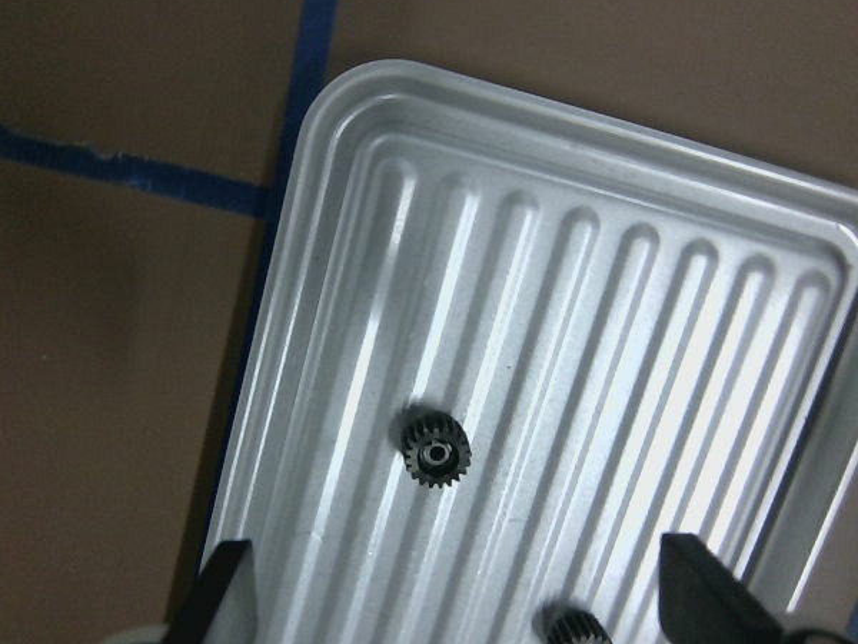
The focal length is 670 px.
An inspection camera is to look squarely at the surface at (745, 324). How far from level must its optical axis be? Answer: ~88°
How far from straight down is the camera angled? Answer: ~13°
